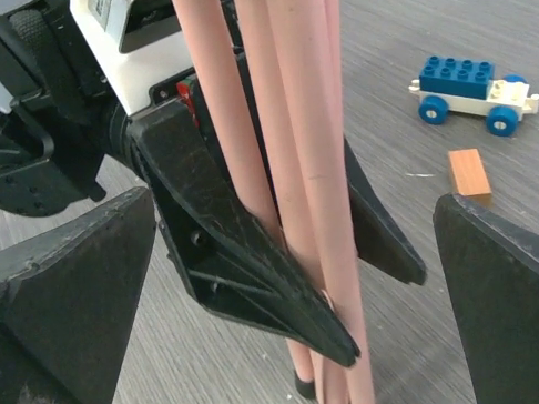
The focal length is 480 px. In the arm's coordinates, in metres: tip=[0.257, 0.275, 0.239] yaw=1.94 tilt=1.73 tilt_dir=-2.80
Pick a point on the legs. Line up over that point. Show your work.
Legs: pixel (304, 128)
Spot straight below the gripper: (319, 294)
Gap right in the picture ≈ 0.008 m (measured parallel to the ground, though from here the point appears left of the landing spot)
Gap up in the picture ≈ 0.010 m
Picture right, in the arm's axes = (cos(yaw), sin(yaw)) = (cos(1.94), sin(1.94)) = (-0.361, 0.933)
Picture up, in the arm's axes = (-sin(yaw), cos(yaw)) = (-0.933, -0.361)
Move = gap right · picture right + gap up · picture up = 0.008 · (-0.361, 0.933) + 0.010 · (-0.933, -0.361) = (-0.012, 0.004) m
Target = tip + move = (0.257, 0.275) + (-0.012, 0.004) = (0.245, 0.279) m
Length of the move = √((-0.012)² + 0.004²) = 0.013 m
Already lined up (within 0.02 m)? 0.013 < 0.02, so yes
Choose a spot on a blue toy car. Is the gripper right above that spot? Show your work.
Blue toy car: pixel (475, 89)
Spot straight below the gripper: (319, 294)
Gap right in the picture ≈ 0.136 m
Gap up in the picture ≈ 0.265 m
Picture right, in the arm's axes = (cos(yaw), sin(yaw)) = (cos(1.94), sin(1.94)) = (-0.361, 0.933)
Picture up, in the arm's axes = (-sin(yaw), cos(yaw)) = (-0.933, -0.361)
Move = gap right · picture right + gap up · picture up = 0.136 · (-0.361, 0.933) + 0.265 · (-0.933, -0.361) = (-0.296, 0.031) m
Target = tip + move = (0.257, 0.275) + (-0.296, 0.031) = (-0.039, 0.306) m
Length of the move = √((-0.296)² + 0.031²) = 0.298 m
Lined up (within 0.02 m)? 0.298 ≥ 0.02, so no
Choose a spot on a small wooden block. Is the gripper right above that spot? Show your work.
Small wooden block: pixel (469, 173)
Spot straight below the gripper: (319, 294)
Gap right in the picture ≈ 0.109 m
Gap up in the picture ≈ 0.180 m
Picture right, in the arm's axes = (cos(yaw), sin(yaw)) = (cos(1.94), sin(1.94)) = (-0.361, 0.933)
Picture up, in the arm's axes = (-sin(yaw), cos(yaw)) = (-0.933, -0.361)
Move = gap right · picture right + gap up · picture up = 0.109 · (-0.361, 0.933) + 0.180 · (-0.933, -0.361) = (-0.207, 0.037) m
Target = tip + move = (0.257, 0.275) + (-0.207, 0.037) = (0.050, 0.312) m
Length of the move = √((-0.207)² + 0.037²) = 0.210 m
Lined up (within 0.02 m)? 0.210 ≥ 0.02, so no
